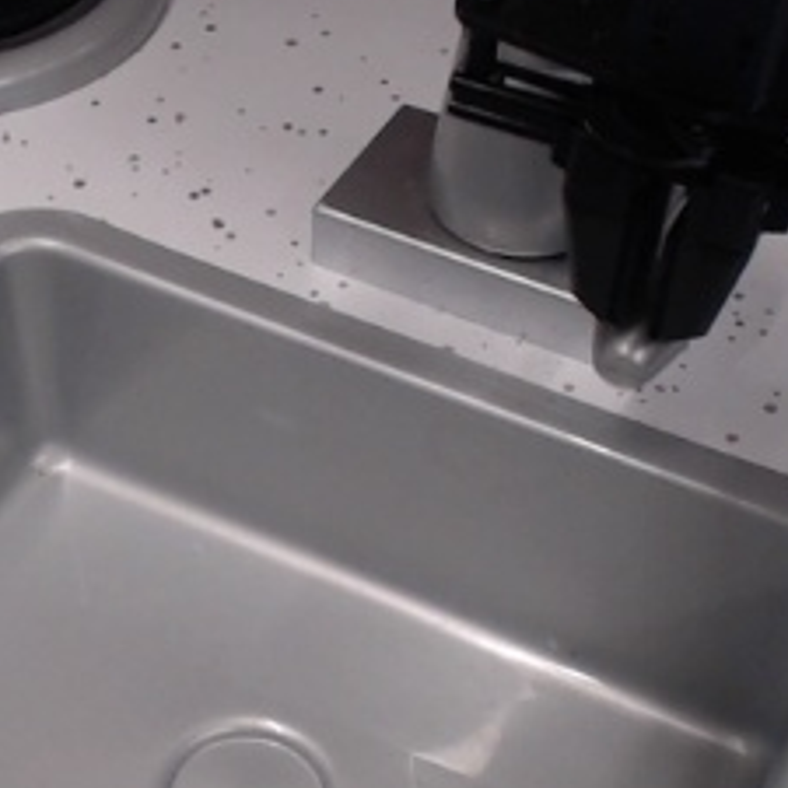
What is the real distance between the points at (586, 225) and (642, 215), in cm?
1.9
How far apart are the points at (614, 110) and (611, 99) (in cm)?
0.3
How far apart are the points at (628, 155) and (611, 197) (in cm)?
1.1
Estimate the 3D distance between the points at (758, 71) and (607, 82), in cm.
3.8
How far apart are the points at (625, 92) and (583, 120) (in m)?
0.01
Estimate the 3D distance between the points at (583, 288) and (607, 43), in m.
0.06
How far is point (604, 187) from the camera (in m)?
0.43
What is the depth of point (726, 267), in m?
0.43
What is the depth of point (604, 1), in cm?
42.7
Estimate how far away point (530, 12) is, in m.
0.42
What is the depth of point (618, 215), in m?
0.43
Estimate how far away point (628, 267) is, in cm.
46.0
